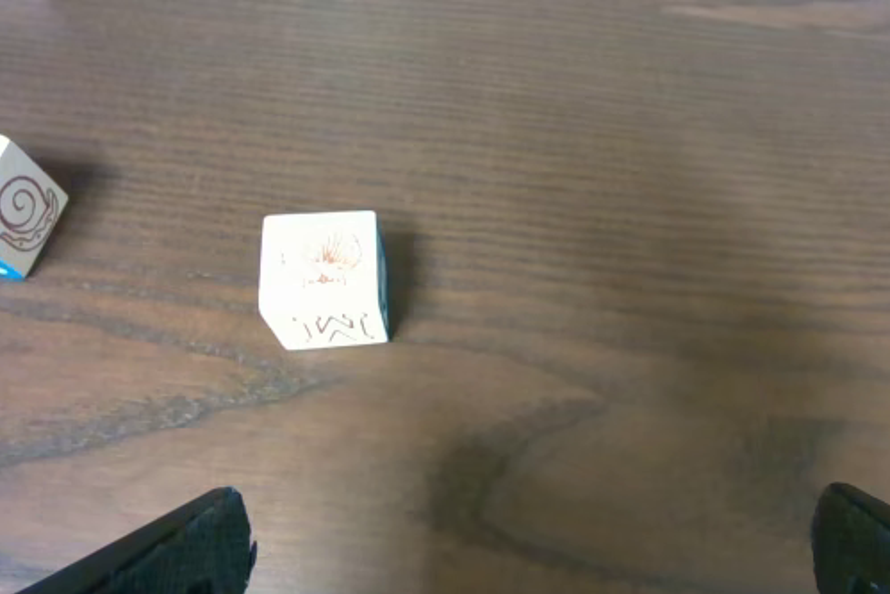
- Where does the block at <11, 198> sit relative to the end effector, in its frame, along all three axes? Tell me briefly.
- Head 5.6in left, 1.4in up and 3.4in forward.
